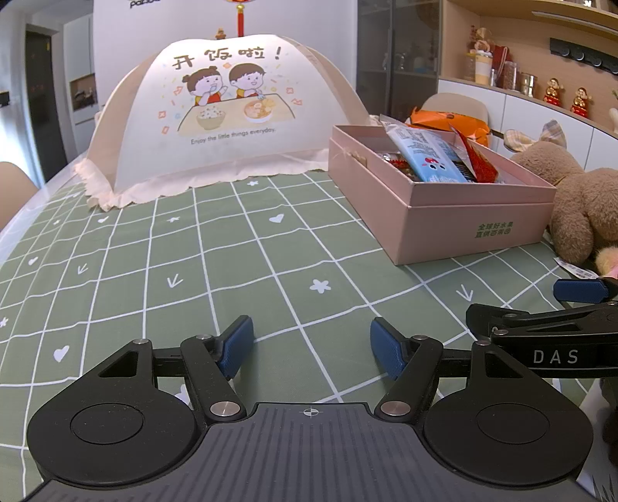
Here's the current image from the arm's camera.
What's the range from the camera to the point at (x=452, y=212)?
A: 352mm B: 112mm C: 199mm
C

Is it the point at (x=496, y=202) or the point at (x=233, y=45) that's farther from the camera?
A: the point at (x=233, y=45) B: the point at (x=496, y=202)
A

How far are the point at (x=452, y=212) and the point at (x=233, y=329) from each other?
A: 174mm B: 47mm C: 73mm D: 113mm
A

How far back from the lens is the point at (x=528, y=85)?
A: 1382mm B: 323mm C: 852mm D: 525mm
C

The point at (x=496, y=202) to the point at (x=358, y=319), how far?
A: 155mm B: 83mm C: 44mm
A

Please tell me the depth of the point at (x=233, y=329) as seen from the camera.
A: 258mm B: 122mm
B

